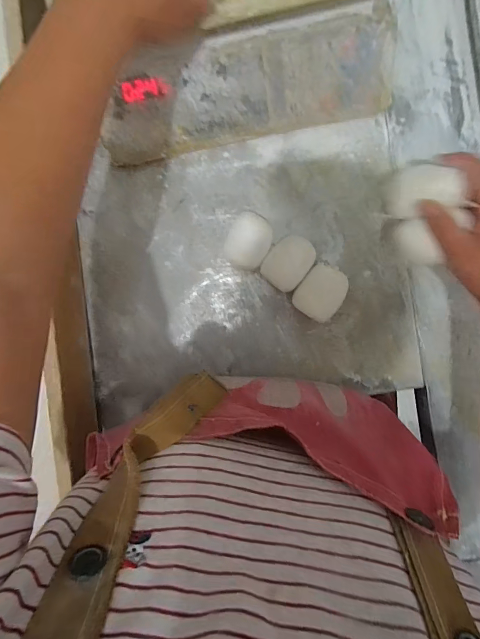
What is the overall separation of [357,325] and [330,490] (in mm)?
236

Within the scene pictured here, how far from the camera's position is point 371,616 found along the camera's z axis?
212mm

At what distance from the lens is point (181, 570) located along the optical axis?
21.3cm

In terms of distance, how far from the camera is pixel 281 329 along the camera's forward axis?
0.468 metres

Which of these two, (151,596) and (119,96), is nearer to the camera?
(151,596)

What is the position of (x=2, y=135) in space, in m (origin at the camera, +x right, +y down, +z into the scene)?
(-0.141, -0.109, 0.221)

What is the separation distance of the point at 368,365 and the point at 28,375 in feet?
1.228

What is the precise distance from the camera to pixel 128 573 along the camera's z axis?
205mm

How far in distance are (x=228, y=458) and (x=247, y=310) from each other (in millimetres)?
226

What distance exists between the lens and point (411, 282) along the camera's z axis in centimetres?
45.1

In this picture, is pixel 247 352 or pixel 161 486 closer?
pixel 161 486

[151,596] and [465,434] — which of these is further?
[465,434]

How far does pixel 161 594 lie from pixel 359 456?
182 millimetres

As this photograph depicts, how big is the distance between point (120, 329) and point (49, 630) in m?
0.343

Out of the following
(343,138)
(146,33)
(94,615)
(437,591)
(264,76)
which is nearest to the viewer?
(94,615)

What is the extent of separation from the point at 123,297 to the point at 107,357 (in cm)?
8.2

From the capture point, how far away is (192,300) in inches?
18.69

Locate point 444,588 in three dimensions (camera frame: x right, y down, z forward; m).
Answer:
(0.127, 0.167, 0.232)

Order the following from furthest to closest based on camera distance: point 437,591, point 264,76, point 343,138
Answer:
point 343,138 > point 264,76 > point 437,591

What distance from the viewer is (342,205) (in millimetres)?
453

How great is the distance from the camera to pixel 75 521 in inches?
8.86

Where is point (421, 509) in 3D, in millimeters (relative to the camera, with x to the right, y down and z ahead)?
(134, 141, 276)

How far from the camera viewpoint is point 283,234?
0.457 m
